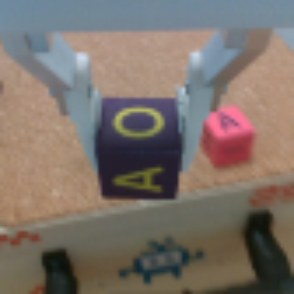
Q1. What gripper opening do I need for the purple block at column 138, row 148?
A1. About 0.037 m

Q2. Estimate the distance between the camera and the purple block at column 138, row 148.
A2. About 0.163 m

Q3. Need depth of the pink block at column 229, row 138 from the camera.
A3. About 0.303 m

